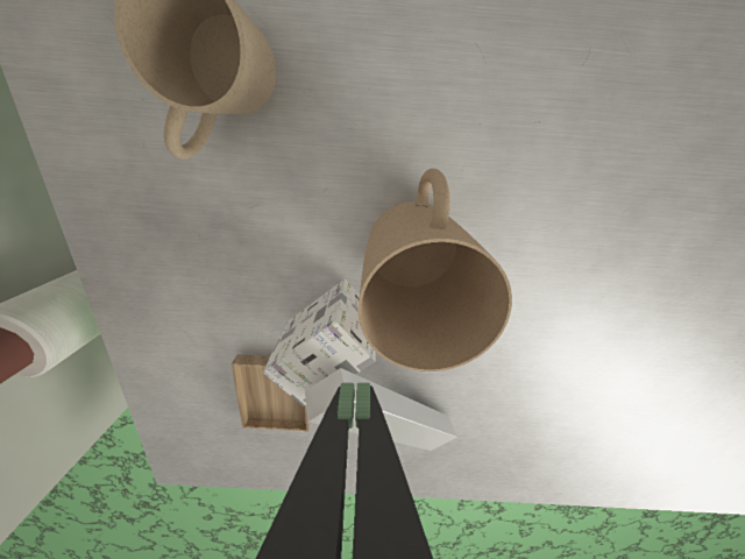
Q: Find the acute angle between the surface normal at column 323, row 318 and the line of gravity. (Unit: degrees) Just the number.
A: 90
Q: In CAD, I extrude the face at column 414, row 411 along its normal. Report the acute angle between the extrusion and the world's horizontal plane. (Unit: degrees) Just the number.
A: 0
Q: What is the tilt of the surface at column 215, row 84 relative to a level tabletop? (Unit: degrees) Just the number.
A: 0
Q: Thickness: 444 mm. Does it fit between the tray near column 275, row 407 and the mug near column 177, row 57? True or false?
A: False.
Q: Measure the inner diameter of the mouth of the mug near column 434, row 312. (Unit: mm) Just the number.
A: 92
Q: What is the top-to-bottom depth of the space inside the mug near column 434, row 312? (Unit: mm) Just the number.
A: 124
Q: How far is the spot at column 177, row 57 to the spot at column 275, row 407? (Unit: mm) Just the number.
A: 375
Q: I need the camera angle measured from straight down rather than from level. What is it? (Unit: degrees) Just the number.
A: 25
